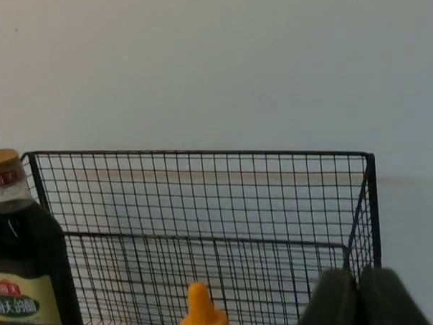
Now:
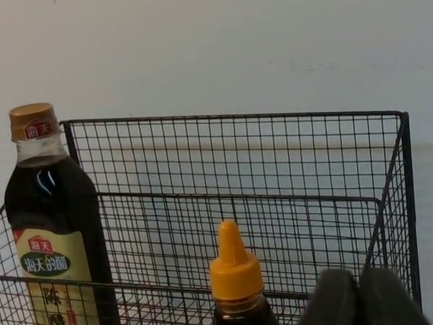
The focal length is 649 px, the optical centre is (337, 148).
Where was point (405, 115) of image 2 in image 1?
[371, 156]
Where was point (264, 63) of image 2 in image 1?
[233, 99]
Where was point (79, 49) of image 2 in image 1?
[45, 79]
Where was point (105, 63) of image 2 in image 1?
[72, 94]
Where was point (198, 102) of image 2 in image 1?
[166, 134]
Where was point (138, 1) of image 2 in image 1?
[106, 35]
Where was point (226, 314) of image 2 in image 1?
out of view
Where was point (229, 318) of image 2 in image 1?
out of view
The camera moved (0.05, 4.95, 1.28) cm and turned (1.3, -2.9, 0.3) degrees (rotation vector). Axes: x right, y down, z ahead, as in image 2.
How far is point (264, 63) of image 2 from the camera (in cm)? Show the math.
In image 1: (233, 99)
Lens distortion: small
With the camera's turn undone = (233, 99) rotated by (-1.3, 2.9, -0.3) degrees = (266, 115)
Shift in y = 115 - 63 = 52 px
Pixels from centre = 115 - 148 = -33 px
Depth = (focal length · move down - pixels from centre · move ahead) / shift = (649 · 4.95 - (-33) · 1.28) / 52 = (3212.55 - (-42.24)) / 52 = 3254.79 / 52 = 62.6 cm
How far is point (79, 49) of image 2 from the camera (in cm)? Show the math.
In image 1: (45, 79)
Lens distortion: small
With the camera's turn undone = (45, 79) rotated by (-1.3, 2.9, -0.3) degrees = (84, 97)
Shift in y = 97 - 49 = 48 px
Pixels from centre = 97 - 148 = -51 px
Depth = (focal length · move down - pixels from centre · move ahead) / shift = (649 · 4.95 - (-51) · 1.28) / 48 = (3212.55 - (-65.28)) / 48 = 3277.83 / 48 = 68.3 cm
